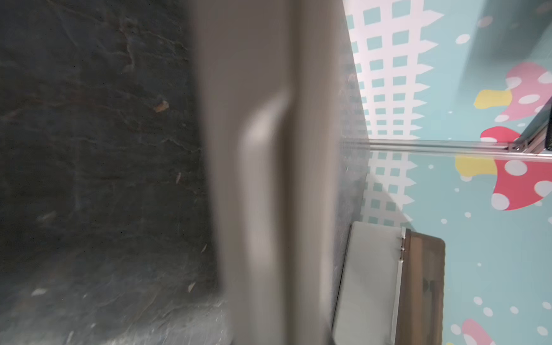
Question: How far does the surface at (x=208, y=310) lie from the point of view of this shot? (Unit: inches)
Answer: 6.4 inches

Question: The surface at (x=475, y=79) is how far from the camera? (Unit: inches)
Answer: 18.6 inches

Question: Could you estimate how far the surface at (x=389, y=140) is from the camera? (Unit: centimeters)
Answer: 78.5 centimeters

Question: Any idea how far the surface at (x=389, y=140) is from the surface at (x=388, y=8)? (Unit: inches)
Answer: 19.0 inches

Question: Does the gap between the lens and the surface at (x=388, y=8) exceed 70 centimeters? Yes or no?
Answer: no

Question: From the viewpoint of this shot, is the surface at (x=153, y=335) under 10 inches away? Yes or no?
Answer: yes

